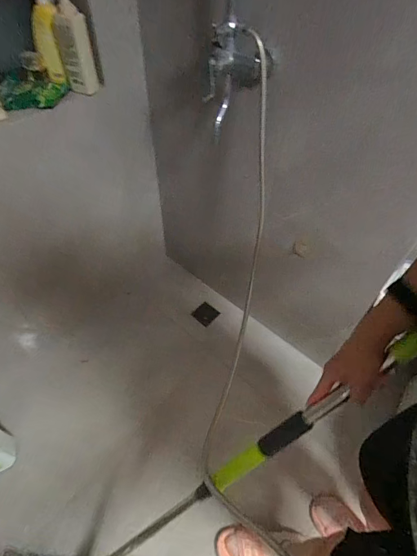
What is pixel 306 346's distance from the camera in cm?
146.1

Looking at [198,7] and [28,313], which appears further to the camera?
[28,313]

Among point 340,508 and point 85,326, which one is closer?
point 340,508

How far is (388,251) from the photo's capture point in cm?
95.2

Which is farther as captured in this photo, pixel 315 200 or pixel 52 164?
pixel 52 164

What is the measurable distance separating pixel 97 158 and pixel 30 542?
1.316 meters

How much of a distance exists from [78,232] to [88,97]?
0.611 m

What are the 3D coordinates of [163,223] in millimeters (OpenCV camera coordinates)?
(-214, -255, 1522)

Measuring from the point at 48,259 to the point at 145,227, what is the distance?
44.3cm

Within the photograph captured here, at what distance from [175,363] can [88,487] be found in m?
0.548

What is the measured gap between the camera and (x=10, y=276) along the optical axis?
127.1cm

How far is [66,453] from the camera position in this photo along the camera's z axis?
4.096ft

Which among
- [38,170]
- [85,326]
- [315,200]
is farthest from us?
[85,326]

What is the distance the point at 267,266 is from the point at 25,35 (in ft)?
3.354

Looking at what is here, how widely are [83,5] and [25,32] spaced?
0.688 ft

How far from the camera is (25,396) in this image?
1.273m

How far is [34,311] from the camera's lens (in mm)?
1364

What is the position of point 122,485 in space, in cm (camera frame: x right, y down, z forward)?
(-32.1, 76.6, 124.0)

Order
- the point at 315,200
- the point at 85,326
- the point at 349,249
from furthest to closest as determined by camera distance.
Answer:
the point at 85,326 → the point at 349,249 → the point at 315,200

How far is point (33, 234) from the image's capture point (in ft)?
4.356

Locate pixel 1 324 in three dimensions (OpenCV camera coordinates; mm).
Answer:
(-819, 184, 1279)

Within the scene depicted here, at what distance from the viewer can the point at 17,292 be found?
4.306 ft

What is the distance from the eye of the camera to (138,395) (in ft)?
4.654
